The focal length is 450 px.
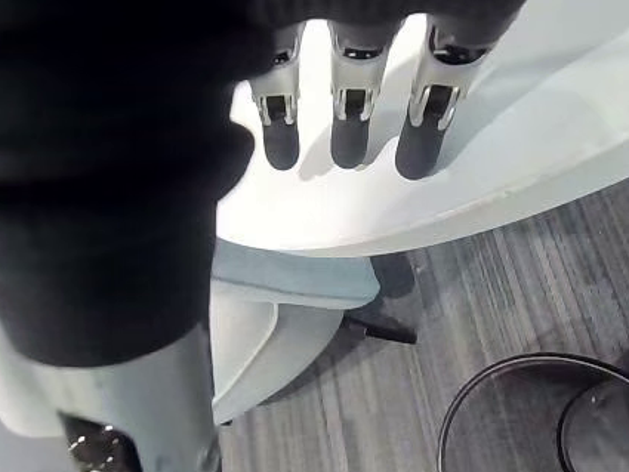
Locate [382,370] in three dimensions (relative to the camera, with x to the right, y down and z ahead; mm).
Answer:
(124, 253, 836)

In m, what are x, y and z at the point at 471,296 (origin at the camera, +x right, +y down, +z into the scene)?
(0.249, 0.100, 0.744)

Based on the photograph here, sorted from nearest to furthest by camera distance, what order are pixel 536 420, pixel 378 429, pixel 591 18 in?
pixel 591 18
pixel 536 420
pixel 378 429

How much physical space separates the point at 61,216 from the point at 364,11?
0.154ft

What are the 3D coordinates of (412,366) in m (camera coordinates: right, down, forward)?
(0.169, 0.231, 0.795)

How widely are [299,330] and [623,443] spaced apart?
1.391 ft

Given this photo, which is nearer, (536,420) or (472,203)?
(472,203)

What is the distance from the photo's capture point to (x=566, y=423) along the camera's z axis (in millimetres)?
604

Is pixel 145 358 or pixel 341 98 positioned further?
pixel 341 98

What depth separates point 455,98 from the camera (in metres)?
0.117

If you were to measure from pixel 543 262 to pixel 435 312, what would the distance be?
7.36 inches

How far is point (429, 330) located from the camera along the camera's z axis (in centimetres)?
78.4

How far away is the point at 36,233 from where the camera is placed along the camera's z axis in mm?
43

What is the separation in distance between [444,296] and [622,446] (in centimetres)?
30.8

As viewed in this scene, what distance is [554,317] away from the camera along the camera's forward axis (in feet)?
2.133

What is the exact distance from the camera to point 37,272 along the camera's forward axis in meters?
0.045

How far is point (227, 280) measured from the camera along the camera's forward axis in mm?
534

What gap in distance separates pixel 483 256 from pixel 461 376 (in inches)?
7.67

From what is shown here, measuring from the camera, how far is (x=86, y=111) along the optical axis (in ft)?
0.136

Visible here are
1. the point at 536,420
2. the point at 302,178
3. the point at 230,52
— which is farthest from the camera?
the point at 536,420

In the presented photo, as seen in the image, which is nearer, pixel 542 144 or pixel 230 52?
pixel 230 52

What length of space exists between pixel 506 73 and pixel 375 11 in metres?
0.076

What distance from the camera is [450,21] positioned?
2.95 inches
